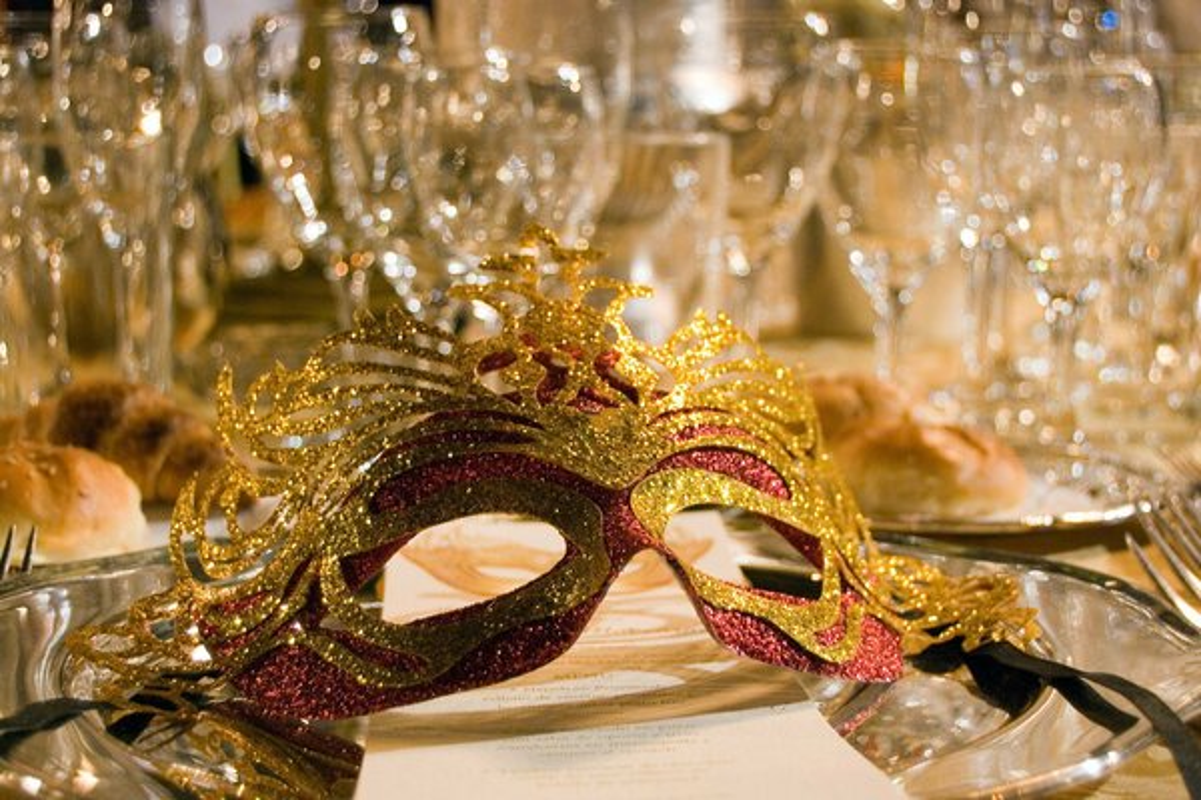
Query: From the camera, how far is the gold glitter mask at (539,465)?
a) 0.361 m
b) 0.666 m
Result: b) 0.666 m
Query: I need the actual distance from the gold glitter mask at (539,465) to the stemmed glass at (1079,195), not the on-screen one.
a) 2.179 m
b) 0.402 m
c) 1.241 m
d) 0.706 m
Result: b) 0.402 m
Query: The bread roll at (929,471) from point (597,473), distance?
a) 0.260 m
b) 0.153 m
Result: a) 0.260 m
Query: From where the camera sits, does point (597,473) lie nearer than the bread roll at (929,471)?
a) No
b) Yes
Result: b) Yes
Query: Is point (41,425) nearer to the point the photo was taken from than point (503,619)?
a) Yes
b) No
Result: b) No
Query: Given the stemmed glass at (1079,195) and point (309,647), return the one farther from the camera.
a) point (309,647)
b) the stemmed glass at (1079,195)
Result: b) the stemmed glass at (1079,195)
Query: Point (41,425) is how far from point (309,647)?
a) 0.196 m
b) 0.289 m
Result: b) 0.289 m
